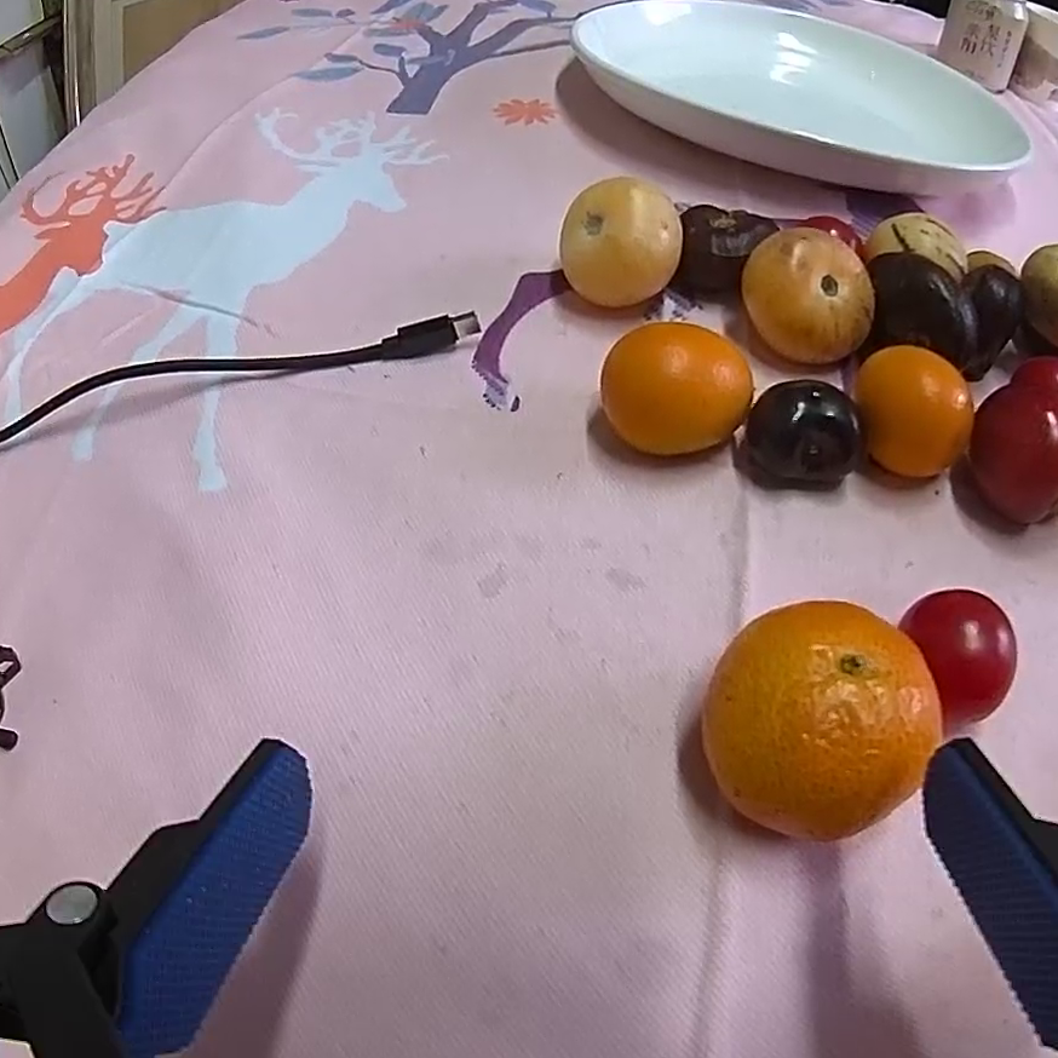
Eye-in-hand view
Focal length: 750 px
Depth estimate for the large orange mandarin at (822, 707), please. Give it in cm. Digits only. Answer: 12.3
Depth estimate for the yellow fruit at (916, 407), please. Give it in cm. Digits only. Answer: 18.7
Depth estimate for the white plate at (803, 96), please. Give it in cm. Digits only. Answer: 37.0
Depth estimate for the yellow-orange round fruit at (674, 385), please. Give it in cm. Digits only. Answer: 18.4
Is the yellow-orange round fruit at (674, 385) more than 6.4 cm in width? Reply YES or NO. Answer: NO.
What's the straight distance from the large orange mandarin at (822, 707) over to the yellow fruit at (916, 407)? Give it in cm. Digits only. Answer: 10.1
